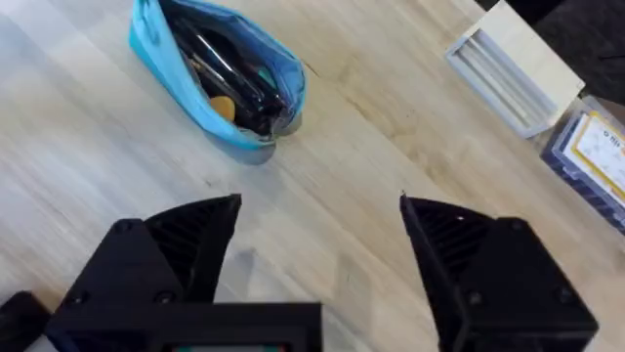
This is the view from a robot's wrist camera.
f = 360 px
What distance separates the open bag at x=220, y=78 from the camera?
Answer: 425 millimeters
Roughly how far is the open bag at x=220, y=78 from the surface at x=580, y=206 in the actual scene?
Answer: 559 millimeters
From where this photo was taken, how far away is the surface at x=552, y=20?
Answer: 2046 millimeters
distance from the surface at x=301, y=198 to the surface at x=552, y=20?
Answer: 2289 millimeters
Work out which of the surface at x=553, y=22 and the surface at x=112, y=164 is closer to the camera.
Answer: the surface at x=112, y=164
I'd like to know how much farther the surface at x=580, y=206 is than the surface at x=301, y=198 from where the camera is.
Answer: 98 millimeters
